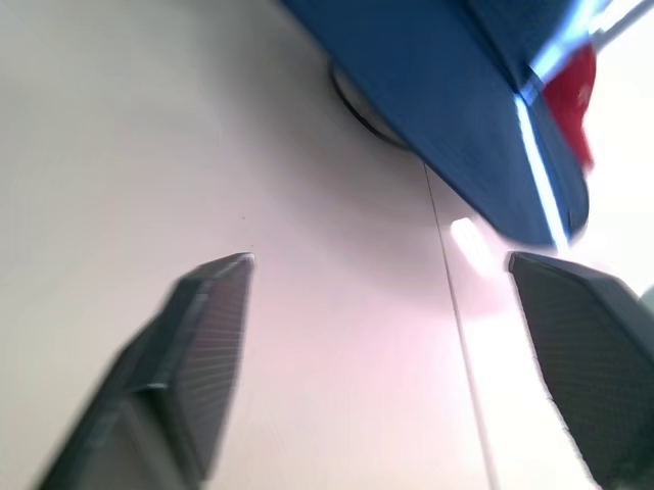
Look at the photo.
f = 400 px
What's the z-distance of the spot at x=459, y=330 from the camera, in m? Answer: 0.281 meters
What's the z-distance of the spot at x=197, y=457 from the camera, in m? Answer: 0.066 meters
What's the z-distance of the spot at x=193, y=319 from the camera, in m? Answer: 0.066 meters
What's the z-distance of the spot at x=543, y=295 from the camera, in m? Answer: 0.086 meters
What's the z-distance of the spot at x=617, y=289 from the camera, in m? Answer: 0.071 meters
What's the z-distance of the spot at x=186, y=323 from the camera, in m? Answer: 0.065 meters
